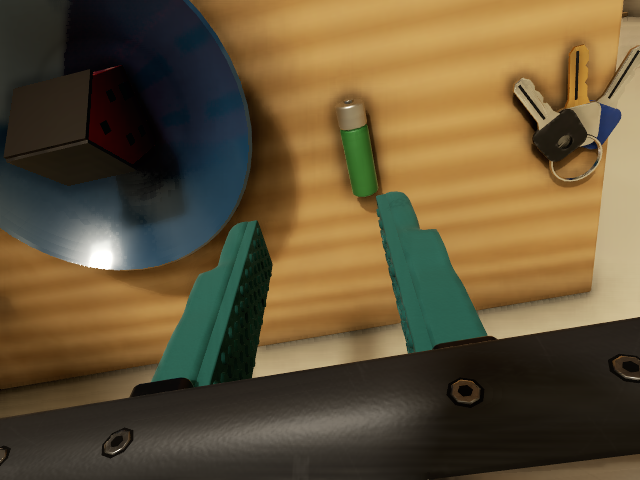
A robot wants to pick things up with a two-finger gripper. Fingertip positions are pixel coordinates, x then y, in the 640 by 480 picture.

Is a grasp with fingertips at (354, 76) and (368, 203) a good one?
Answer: Yes

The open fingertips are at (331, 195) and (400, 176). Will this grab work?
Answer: Yes

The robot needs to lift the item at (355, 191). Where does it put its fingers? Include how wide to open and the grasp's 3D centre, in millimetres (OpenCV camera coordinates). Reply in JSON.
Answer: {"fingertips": [[322, 152], [391, 138]], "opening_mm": 37, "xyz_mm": [20, -50, 225]}

